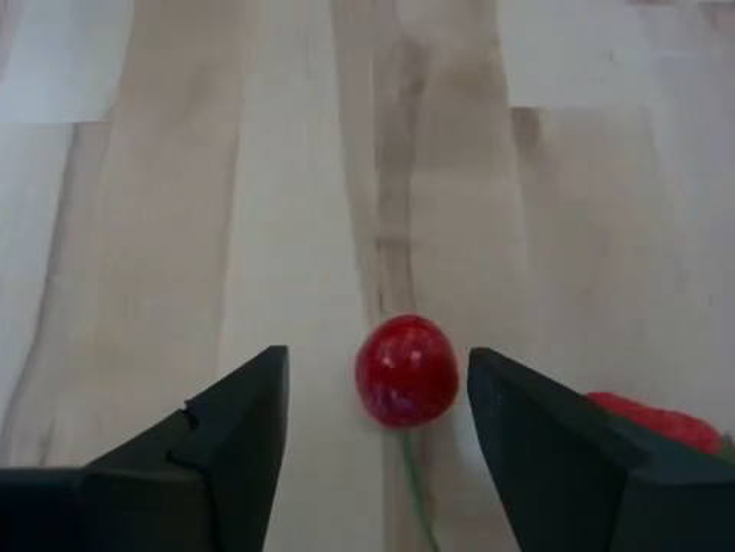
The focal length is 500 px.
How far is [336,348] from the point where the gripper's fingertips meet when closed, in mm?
28

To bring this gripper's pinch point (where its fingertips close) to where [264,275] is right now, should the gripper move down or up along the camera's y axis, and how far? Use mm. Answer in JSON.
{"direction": "up", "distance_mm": 21}

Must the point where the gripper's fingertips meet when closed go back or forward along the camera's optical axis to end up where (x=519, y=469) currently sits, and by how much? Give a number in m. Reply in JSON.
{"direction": "back", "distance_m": 0.026}

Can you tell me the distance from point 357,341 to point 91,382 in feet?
0.243

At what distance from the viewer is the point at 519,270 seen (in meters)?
0.145

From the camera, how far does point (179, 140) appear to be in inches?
6.24

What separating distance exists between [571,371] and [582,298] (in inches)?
0.84

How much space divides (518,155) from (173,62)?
0.398ft

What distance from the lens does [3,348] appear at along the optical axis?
5.22 inches

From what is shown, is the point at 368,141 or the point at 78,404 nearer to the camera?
the point at 78,404

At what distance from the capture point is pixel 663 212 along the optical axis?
6.01 inches

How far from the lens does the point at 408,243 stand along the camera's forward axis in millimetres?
147

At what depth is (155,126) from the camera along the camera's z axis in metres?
0.160

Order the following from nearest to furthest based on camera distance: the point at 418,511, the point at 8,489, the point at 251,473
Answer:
the point at 8,489
the point at 251,473
the point at 418,511

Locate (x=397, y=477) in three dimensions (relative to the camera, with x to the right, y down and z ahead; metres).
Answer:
(0.007, 0.051, 0.124)

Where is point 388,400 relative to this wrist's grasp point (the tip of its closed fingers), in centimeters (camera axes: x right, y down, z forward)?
(0.2, 0.9, 0.8)

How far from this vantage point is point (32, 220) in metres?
0.147

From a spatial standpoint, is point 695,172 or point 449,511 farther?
point 695,172

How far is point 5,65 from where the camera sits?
0.168 metres

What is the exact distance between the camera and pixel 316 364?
0.439 feet

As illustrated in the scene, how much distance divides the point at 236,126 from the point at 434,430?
4.40 inches

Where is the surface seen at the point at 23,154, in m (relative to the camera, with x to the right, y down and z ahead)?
(-0.113, -0.040, 0.155)

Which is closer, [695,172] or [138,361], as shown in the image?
[138,361]

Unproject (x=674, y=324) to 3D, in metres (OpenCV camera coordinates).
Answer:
(0.084, 0.013, 0.140)

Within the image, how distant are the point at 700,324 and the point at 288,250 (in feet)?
0.381

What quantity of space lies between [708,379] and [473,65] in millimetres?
118

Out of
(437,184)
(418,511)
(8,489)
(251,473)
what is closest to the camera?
(8,489)
